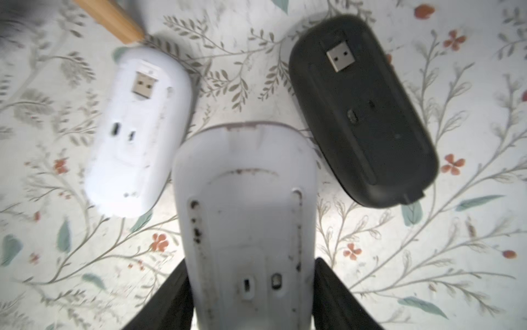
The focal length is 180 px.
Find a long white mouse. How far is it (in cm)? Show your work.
Position in the image: (141, 129)
Endpoints: (114, 215), (165, 54)
Span in the image = √((165 - 114)² + (215 - 54)²) = 169 px
True span ≈ 10.9 cm
Distance = focal length · true span / span in the image = 180 · 10.9 / 169 = 11.6 cm
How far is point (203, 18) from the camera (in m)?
0.14
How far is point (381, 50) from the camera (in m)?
0.11
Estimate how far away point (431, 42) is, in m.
0.12
